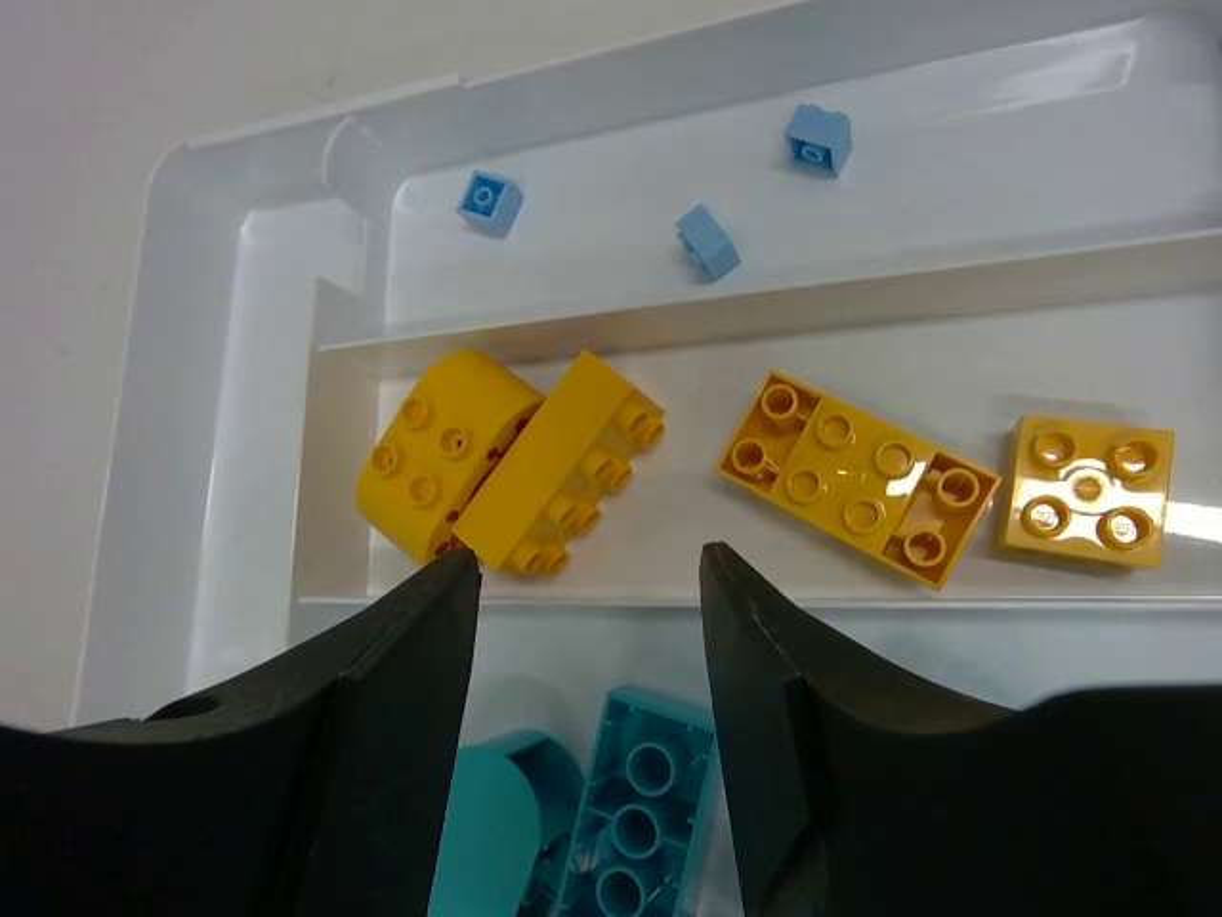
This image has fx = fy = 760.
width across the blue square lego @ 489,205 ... 2.0 centimetres
